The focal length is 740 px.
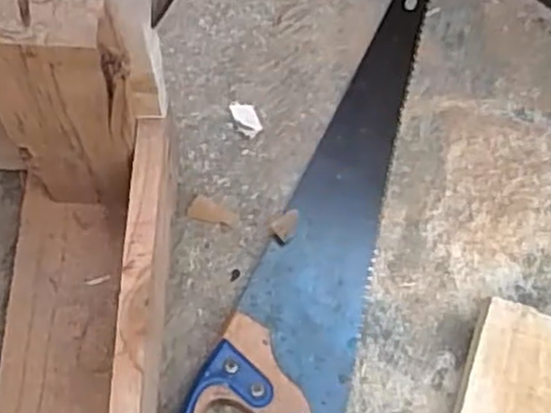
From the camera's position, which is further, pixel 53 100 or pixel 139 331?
pixel 139 331

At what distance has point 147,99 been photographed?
47.2 cm

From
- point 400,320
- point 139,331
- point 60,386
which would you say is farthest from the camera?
point 400,320

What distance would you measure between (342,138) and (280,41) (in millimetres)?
110

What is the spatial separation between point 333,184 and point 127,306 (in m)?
0.234

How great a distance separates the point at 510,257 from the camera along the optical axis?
0.618 metres

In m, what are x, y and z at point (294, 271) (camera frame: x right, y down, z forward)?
(0.015, 0.052, 0.592)

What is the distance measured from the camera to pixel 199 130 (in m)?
0.641

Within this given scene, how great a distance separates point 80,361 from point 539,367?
34.1 centimetres

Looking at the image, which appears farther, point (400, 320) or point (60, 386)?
point (400, 320)

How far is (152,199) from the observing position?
48.5cm

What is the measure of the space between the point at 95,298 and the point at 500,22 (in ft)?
1.444

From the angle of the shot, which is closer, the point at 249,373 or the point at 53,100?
the point at 53,100

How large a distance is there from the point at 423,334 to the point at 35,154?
327 millimetres

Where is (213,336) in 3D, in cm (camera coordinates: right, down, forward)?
(-4.9, 10.3, 58.0)

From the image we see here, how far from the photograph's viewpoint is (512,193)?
637 millimetres

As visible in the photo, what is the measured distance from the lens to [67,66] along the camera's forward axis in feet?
1.230

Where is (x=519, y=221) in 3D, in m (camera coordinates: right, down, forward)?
(0.202, 0.013, 0.627)

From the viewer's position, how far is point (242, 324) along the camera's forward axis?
22.24 inches

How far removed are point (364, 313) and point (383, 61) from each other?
23.2 cm

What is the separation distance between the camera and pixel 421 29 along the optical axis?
0.699 meters

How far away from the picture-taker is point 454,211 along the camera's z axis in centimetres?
63.0

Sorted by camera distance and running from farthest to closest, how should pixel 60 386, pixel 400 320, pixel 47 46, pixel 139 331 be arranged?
pixel 400 320 → pixel 60 386 → pixel 139 331 → pixel 47 46
